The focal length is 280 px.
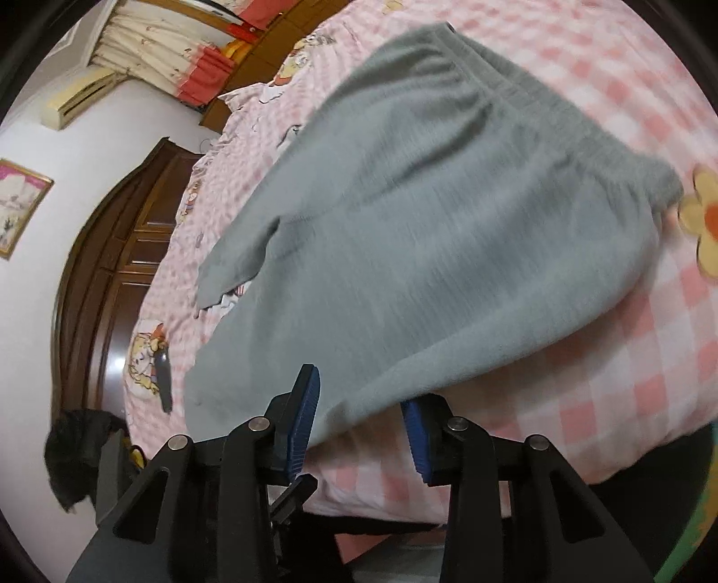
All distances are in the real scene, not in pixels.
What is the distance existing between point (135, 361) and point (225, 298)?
565 millimetres

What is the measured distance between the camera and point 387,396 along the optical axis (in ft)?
0.37

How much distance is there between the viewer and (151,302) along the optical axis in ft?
2.42

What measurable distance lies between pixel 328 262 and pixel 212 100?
2530 mm

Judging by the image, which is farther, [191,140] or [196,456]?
[191,140]

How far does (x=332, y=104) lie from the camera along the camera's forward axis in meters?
0.25

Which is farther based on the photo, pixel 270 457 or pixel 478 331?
pixel 478 331

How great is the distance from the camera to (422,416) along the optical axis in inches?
3.54

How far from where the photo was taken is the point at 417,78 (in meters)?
0.18

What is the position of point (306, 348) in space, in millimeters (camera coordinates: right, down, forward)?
(-37, 33, 191)

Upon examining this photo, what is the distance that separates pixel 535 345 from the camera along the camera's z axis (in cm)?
8.7

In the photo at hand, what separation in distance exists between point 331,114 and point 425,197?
7.56 inches

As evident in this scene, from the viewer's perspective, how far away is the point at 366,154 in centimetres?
18.9

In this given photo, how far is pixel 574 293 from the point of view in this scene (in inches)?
3.11

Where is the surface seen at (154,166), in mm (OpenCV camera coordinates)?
(-1314, -868, 1248)

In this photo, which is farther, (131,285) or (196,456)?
(131,285)

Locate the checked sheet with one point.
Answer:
(628, 359)
